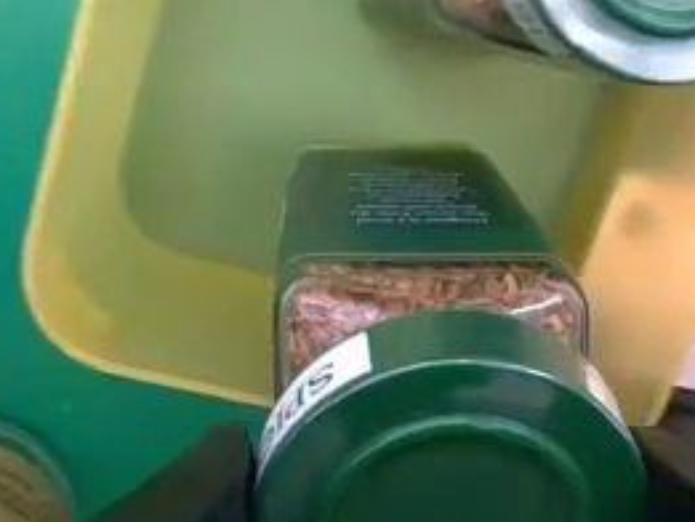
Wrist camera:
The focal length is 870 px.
What distance separates the green-lidded jar near x=435, y=470 from the camera in cm?
Answer: 8.7
How far does the spot at x=270, y=19 lie from the point of view of this shot in cm?
Answer: 21.4
What is the depth value of the yellow tray near x=195, y=123 in cm?
Answer: 21.8
Depth estimate for the spot at x=640, y=1, please. Measure in cm.
Answer: 11.1
Can you tell how far the spot at x=6, y=464 is from the camera in cm?
Answer: 21.2
